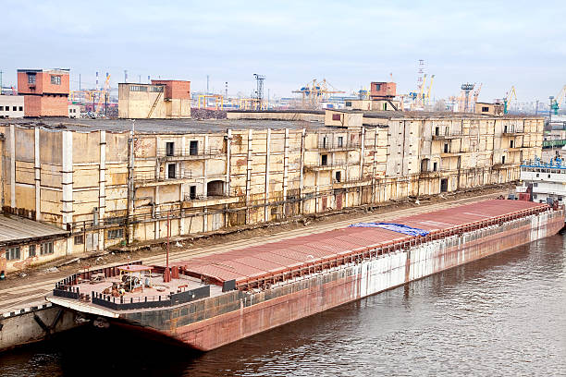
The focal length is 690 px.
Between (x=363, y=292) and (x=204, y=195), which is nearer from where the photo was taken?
(x=363, y=292)

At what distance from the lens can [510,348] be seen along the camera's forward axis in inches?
1700

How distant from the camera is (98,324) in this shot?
128 feet

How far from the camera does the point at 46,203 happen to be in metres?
53.0

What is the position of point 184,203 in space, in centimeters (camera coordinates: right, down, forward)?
(-859, 133, 6056)

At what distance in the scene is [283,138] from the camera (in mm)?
71500

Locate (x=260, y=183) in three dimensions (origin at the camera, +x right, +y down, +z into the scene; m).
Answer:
(-2.27, -0.51, 69.50)

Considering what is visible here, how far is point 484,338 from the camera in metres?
44.8

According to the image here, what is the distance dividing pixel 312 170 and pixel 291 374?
1524 inches

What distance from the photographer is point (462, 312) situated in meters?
50.2

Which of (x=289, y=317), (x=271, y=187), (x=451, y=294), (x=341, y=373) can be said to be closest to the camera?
(x=341, y=373)

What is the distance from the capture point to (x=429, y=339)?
145ft

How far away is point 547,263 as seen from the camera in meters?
68.1

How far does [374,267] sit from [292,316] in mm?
10205

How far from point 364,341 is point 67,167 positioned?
2499cm

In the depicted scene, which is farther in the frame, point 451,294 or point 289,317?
point 451,294

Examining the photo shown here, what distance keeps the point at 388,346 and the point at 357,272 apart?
34.4 ft

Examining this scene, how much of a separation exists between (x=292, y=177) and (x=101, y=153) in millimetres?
24948

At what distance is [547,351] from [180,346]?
73.9ft

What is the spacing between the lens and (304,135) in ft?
244

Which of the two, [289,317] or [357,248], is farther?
[357,248]

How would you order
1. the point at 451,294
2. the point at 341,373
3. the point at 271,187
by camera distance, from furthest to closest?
the point at 271,187 → the point at 451,294 → the point at 341,373

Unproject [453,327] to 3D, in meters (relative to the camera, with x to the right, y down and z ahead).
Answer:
(11.48, 9.37, 46.72)
